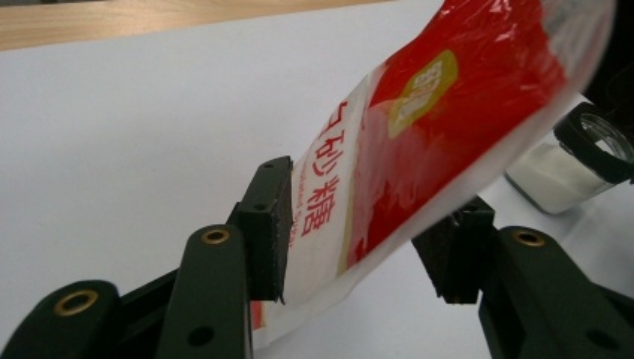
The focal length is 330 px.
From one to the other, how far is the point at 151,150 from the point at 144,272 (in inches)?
3.62

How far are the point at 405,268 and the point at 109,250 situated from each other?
20.5 centimetres

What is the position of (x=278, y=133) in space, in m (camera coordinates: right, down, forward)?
(-0.034, -0.040, 0.287)

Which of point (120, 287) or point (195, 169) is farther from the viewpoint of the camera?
point (195, 169)

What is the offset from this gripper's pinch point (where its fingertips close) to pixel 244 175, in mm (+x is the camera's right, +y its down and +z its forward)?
(-66, -5, 141)

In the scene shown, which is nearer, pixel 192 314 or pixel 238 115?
pixel 192 314

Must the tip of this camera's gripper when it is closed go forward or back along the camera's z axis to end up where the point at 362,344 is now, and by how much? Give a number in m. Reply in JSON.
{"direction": "forward", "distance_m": 0.099}

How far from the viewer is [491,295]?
0.07m

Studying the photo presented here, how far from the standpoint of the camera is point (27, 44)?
0.27 metres

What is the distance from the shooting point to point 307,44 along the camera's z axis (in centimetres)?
37.1

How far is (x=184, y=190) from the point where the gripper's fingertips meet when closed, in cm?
15.8

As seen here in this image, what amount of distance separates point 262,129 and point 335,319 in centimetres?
16.4

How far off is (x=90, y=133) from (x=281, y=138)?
0.14 m

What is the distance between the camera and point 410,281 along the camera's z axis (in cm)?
24.7

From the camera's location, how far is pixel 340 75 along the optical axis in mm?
359

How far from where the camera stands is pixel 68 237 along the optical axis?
0.634 ft

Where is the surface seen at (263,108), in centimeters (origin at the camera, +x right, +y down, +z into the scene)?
(-4.9, -6.5, 29.7)

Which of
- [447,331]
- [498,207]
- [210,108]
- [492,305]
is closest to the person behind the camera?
[492,305]

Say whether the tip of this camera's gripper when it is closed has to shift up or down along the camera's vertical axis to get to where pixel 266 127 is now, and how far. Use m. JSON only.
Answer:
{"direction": "up", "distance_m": 0.047}

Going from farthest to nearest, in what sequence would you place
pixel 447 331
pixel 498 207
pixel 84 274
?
1. pixel 498 207
2. pixel 447 331
3. pixel 84 274

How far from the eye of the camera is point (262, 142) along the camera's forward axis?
27.6 centimetres

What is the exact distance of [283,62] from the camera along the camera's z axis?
0.34 metres

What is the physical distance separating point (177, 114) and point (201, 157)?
0.05 metres

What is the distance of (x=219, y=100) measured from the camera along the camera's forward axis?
286 millimetres

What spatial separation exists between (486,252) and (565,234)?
0.34 meters

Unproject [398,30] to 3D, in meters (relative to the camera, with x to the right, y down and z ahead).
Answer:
(0.113, -0.208, 0.451)

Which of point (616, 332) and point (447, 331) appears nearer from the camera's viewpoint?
point (616, 332)
